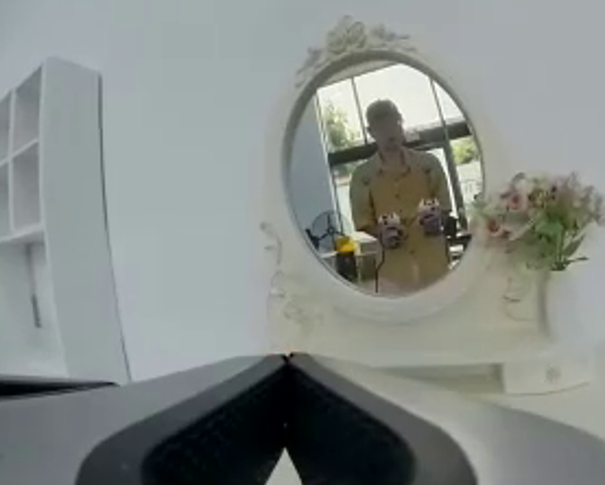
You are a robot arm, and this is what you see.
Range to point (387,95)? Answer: About 0.707 m from the camera.
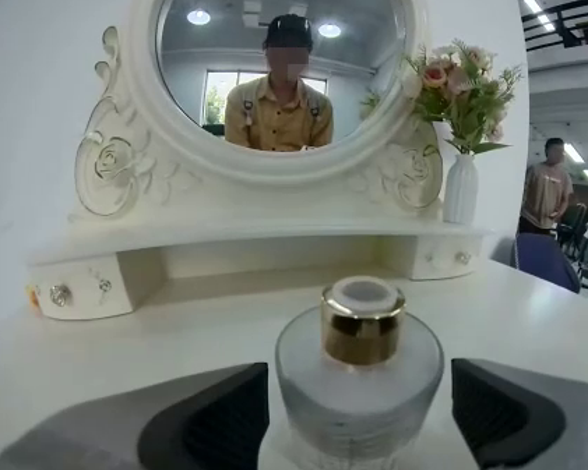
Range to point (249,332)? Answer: About 0.207 m from the camera.
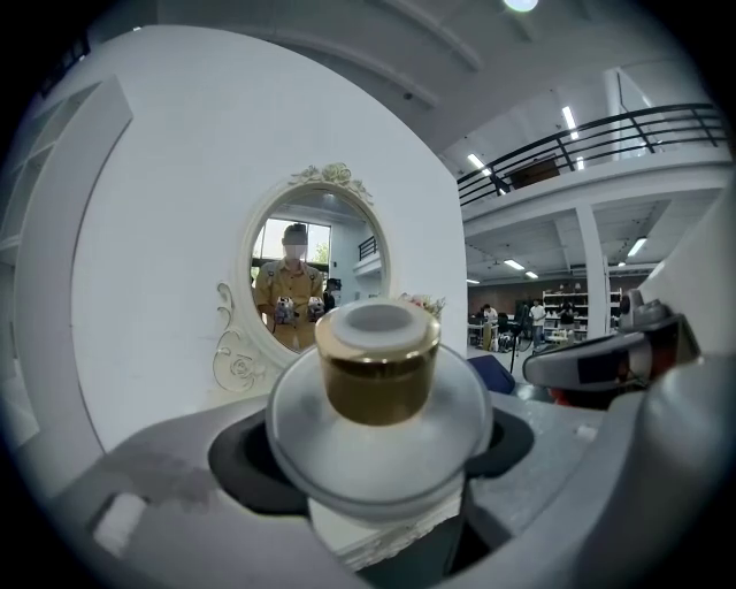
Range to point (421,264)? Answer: About 0.744 m from the camera.
